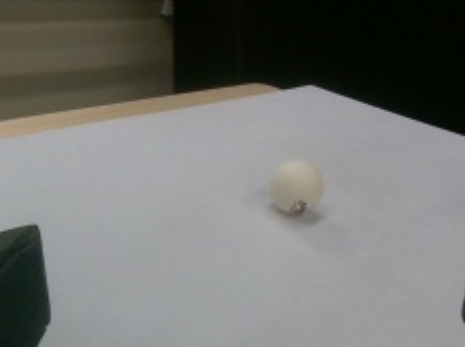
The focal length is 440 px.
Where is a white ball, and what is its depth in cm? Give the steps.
Position in the image: (295, 179)
Edge pixels: (296, 161), (296, 212)
Size in the image = 212 − 161 = 51 px
Physical size ≈ 3.7 cm
Depth = focal length × physical size / size in the image = 440 × 3.7 / 51 = 31.9 cm
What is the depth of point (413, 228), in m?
0.334
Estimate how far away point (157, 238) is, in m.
0.290
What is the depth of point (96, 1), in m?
1.586
